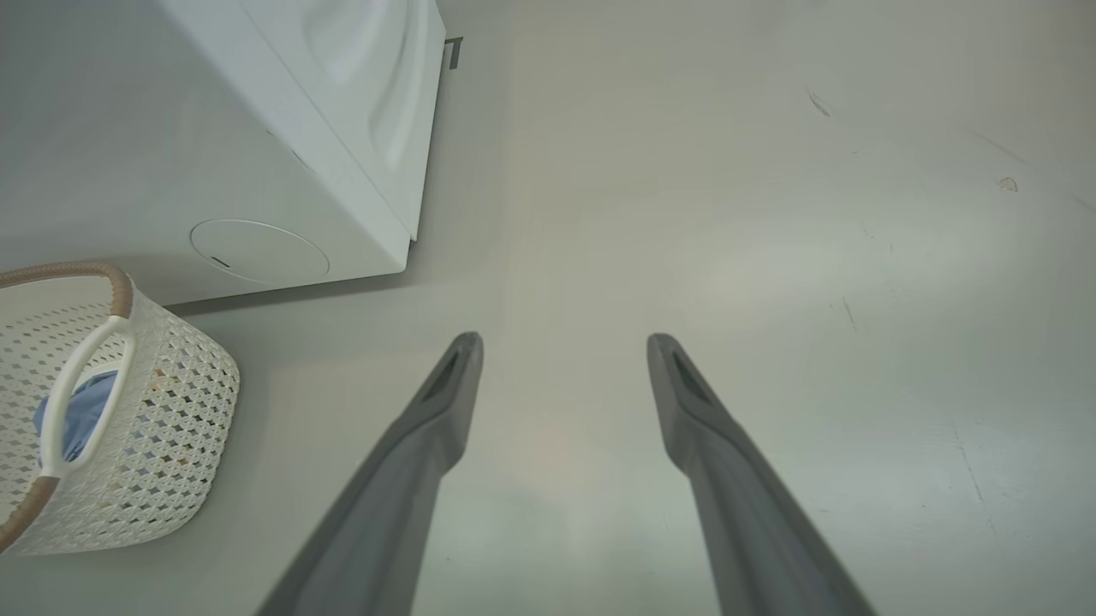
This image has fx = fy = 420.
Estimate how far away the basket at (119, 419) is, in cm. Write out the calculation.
Physical size ≈ 22.7 cm
Opposite edges: (119, 269), (119, 546)
Size in the image = 546 − 269 = 277 px
Depth = focal length × physical size ÷ size in the image = 420 × 22.7 ÷ 277 = 34.4 cm
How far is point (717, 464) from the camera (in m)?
0.076
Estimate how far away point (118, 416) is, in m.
0.305
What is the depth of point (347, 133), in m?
0.358
